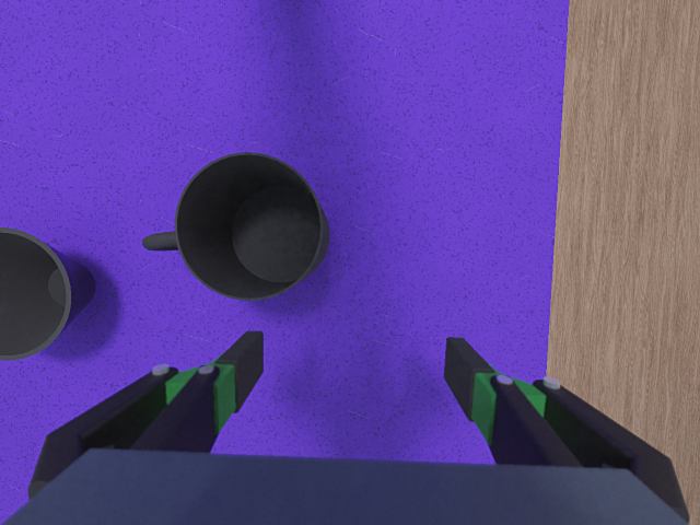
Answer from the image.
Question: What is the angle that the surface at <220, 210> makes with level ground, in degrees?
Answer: 89°

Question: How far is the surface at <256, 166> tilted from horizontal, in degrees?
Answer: 90°

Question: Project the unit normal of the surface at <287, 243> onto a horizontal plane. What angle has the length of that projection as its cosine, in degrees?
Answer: 90°

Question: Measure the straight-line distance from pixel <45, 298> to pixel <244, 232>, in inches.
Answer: 7.1 in

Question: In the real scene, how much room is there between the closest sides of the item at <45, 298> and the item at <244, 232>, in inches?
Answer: 2.4 in

